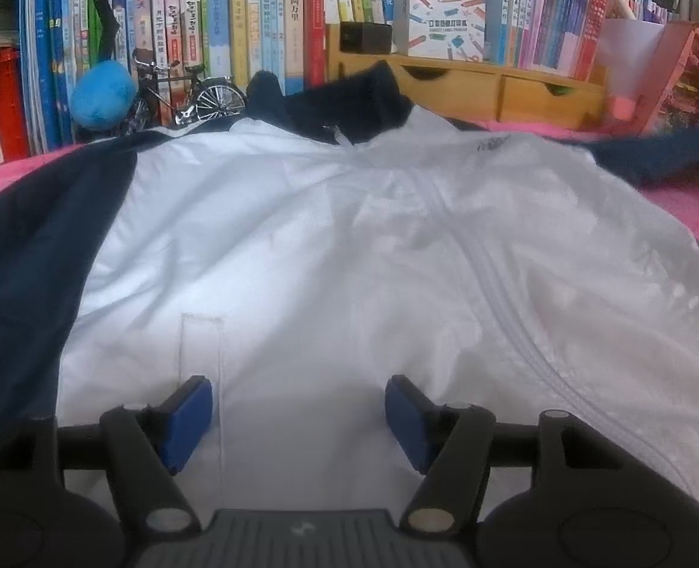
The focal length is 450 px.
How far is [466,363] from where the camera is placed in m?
0.171

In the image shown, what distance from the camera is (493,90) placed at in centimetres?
55.4

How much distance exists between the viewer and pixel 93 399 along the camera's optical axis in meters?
0.132

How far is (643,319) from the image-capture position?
0.627 feet

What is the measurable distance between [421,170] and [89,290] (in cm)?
24.7

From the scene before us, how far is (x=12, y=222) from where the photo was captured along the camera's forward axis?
21.4 cm

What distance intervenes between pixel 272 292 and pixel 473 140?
281 mm

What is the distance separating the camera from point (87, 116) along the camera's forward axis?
0.368 metres

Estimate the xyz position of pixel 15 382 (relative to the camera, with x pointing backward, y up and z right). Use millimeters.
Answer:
(-129, -37, -122)

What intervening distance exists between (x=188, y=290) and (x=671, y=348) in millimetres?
228

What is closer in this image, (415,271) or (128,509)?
(128,509)

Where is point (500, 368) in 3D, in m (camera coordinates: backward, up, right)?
(-0.170, -0.033, 0.061)

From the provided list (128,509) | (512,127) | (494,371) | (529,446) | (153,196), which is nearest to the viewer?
(128,509)

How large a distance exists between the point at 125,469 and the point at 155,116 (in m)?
0.466

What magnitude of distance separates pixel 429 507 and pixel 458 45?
580mm

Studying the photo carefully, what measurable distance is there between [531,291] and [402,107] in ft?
0.938

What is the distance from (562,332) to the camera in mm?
186

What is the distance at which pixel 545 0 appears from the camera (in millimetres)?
539

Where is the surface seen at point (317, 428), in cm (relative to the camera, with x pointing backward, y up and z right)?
(-13.6, -4.6, -1.0)

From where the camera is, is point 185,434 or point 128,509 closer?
point 128,509

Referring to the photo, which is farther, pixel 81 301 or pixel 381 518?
pixel 81 301

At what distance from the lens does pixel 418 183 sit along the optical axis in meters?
0.310

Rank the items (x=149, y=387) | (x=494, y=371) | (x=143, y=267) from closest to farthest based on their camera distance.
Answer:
(x=149, y=387) → (x=494, y=371) → (x=143, y=267)
